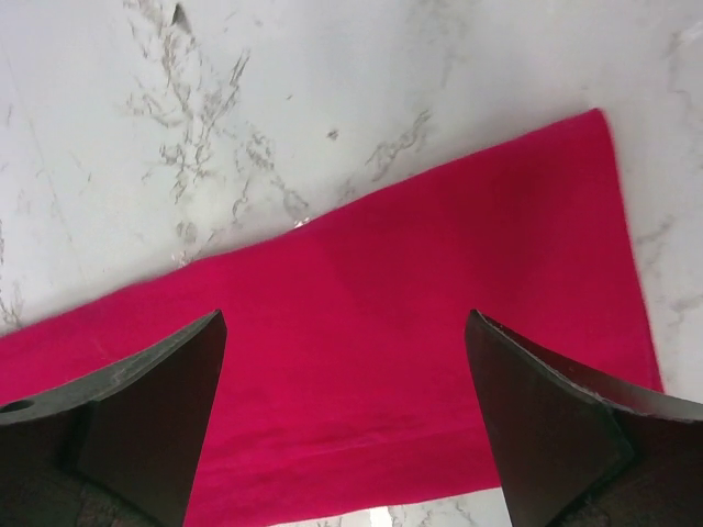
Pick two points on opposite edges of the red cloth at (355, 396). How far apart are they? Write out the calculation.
Physical size ≈ 15.7 cm
Opposite edges: (292, 232), (396, 502)
Size in the image = √((396 − 292)² + (502 − 232)²) = 289 px
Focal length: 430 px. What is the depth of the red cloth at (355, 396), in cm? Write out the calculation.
Distance = focal length × physical size / size in the image = 430 × 15.7 / 289 = 23.4 cm
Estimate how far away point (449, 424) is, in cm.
21.6
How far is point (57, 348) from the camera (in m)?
0.270
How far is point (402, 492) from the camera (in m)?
0.232
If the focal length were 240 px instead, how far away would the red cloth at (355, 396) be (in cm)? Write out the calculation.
Distance = focal length × physical size / size in the image = 240 × 15.7 / 289 = 13.0 cm
